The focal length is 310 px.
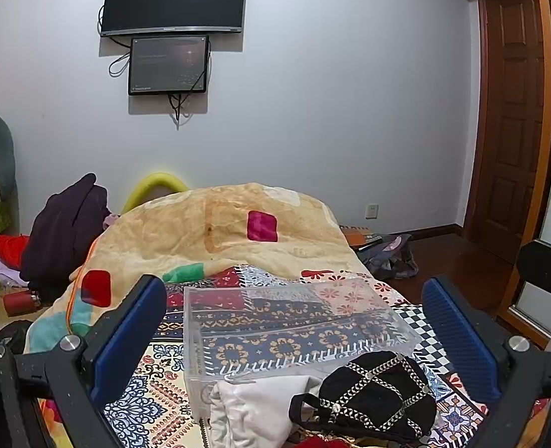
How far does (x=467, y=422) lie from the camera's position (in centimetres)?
24.8

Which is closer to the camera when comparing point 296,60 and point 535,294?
point 535,294

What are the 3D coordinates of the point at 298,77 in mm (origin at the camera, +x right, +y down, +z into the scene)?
(118, -774, 1507)

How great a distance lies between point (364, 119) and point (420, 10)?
35.43 inches

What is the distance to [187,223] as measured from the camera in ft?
2.592

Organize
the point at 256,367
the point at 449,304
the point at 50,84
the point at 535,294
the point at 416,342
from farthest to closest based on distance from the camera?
the point at 50,84 > the point at 535,294 > the point at 256,367 > the point at 416,342 > the point at 449,304

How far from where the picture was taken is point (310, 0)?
135.1 cm

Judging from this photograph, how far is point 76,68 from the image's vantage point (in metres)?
1.186

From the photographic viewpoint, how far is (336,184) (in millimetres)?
1795

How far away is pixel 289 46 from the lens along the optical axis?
4.693ft

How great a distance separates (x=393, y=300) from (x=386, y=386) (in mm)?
380

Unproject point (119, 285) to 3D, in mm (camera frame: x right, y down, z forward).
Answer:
(-354, 146, 629)

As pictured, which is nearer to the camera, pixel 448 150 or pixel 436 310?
pixel 436 310

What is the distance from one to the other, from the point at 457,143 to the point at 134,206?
219.1 cm

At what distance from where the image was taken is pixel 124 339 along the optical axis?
0.081 meters

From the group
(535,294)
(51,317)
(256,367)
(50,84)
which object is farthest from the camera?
(50,84)

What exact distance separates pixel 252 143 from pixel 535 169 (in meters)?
1.750

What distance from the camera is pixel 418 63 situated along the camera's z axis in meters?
1.638

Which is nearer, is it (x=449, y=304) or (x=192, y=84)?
(x=449, y=304)

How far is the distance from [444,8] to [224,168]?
74.21 inches

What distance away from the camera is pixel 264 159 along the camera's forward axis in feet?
5.349

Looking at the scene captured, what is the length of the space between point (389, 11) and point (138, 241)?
1854mm

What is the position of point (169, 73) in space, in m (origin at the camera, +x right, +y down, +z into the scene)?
(-0.515, -0.694, 1.274)
